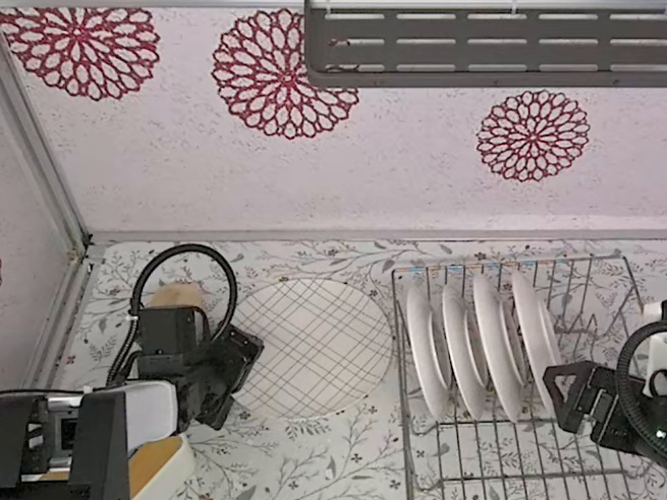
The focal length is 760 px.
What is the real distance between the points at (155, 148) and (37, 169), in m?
0.17
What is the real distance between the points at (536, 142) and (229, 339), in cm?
55.1
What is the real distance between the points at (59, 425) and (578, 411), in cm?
42.6
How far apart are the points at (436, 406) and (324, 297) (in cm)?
30.6
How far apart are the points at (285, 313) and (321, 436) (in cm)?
21.9
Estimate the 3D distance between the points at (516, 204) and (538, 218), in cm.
5.0
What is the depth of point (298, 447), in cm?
99.4
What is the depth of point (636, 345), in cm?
61.5
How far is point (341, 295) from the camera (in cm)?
115.3
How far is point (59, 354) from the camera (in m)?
1.11
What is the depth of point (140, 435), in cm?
65.5
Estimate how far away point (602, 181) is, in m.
1.22
